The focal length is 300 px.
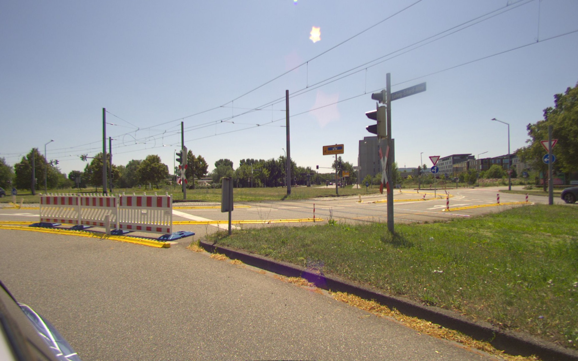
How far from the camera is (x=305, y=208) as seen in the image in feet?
47.3

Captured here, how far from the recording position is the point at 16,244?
7144 millimetres

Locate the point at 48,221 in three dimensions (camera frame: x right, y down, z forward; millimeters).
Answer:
(-8085, 1417, 10306)

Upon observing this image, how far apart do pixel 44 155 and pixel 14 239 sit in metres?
61.8

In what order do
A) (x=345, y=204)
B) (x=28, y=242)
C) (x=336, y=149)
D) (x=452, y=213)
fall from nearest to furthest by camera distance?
(x=28, y=242)
(x=452, y=213)
(x=345, y=204)
(x=336, y=149)

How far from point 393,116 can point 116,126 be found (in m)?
30.4

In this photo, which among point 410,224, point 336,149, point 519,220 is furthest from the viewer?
point 336,149

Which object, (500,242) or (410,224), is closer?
(500,242)

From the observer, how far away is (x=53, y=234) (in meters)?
8.40

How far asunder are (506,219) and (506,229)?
7.32 ft

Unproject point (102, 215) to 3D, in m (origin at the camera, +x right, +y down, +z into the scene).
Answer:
(-7.63, 1.48, 12.58)

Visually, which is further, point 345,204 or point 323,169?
point 323,169

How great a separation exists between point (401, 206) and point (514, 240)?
9.56 meters

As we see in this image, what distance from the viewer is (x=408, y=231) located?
282 inches

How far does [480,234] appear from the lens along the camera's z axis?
7474 millimetres

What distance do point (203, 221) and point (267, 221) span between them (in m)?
2.15

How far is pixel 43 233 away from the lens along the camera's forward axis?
856 centimetres

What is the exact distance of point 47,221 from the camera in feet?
36.5

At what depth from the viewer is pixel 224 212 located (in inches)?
509

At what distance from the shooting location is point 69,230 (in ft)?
28.0

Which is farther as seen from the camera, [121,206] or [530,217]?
[530,217]

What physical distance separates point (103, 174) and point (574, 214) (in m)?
75.0

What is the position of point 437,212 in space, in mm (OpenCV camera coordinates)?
(6547, 1389, 12836)
